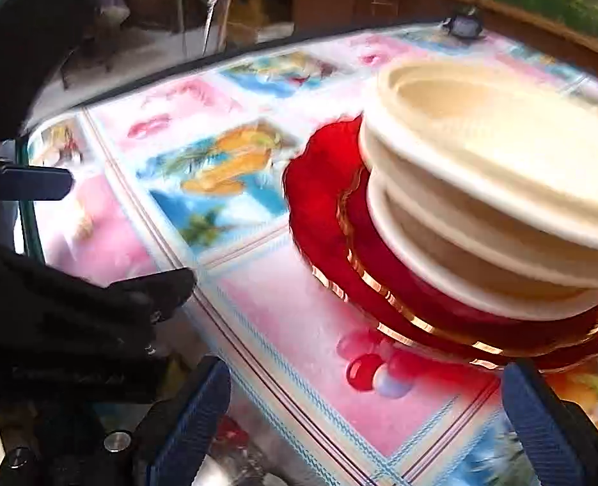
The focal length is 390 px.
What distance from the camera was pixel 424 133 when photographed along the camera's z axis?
0.363ft

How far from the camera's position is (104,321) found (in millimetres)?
118

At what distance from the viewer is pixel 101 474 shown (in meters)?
0.06

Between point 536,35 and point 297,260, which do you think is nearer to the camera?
point 297,260

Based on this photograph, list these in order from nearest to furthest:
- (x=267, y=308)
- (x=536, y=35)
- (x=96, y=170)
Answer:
(x=267, y=308)
(x=96, y=170)
(x=536, y=35)

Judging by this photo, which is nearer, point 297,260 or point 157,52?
point 297,260

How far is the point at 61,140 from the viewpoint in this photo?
320 mm

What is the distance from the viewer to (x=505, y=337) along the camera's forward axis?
137 mm

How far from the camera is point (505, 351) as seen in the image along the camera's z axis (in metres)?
0.13

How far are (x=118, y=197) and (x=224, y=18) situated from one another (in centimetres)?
228.1

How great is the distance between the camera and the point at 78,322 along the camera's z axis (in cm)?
10.6

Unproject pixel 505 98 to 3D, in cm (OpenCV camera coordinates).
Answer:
(11.1, -8.2, 18.5)

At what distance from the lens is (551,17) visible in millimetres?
979

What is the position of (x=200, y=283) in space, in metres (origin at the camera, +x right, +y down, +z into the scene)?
(-0.052, 0.021, 0.202)

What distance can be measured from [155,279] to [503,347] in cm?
14.4

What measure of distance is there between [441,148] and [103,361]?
0.12m

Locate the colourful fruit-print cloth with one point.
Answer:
[307,387]

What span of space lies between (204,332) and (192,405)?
9.1cm
